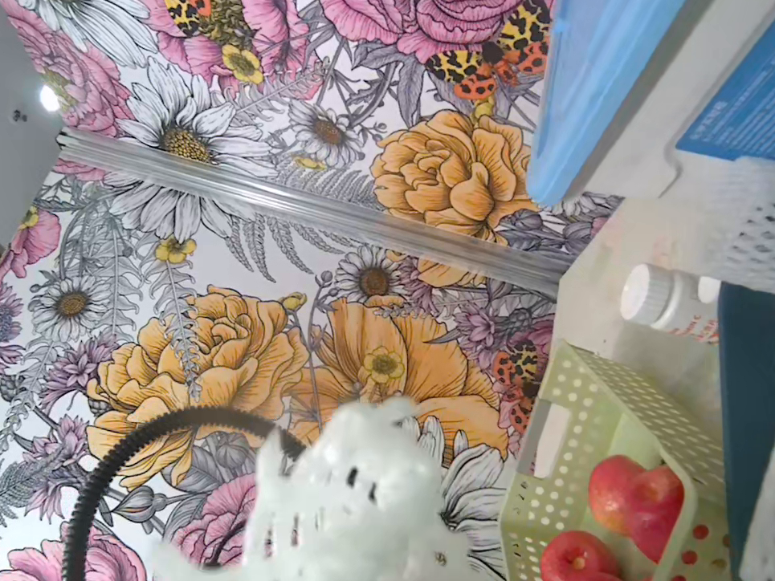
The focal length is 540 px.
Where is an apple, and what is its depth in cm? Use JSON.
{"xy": [574, 553], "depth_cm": 46.1}
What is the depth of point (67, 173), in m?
1.043
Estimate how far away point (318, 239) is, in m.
0.966
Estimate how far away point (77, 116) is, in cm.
102.4
